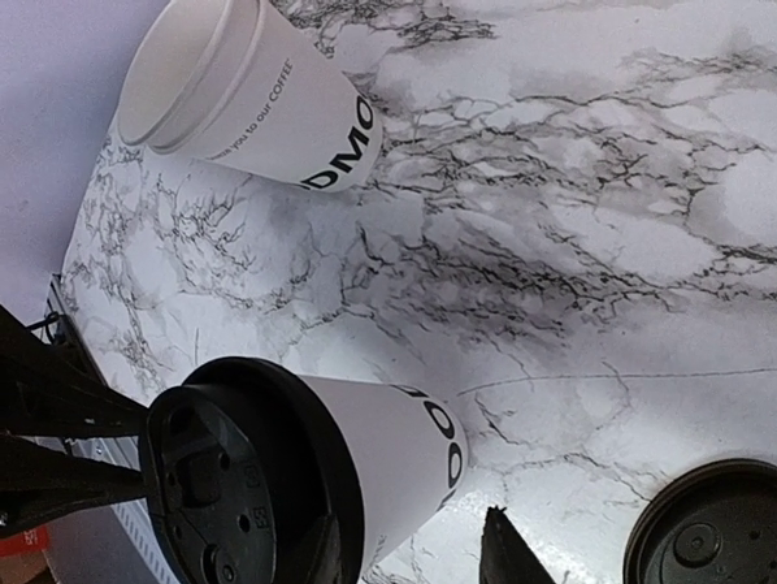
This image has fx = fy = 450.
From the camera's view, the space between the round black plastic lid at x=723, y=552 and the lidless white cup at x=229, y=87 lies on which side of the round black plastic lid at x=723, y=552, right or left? Left
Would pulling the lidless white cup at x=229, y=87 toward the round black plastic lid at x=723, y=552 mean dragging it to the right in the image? Yes
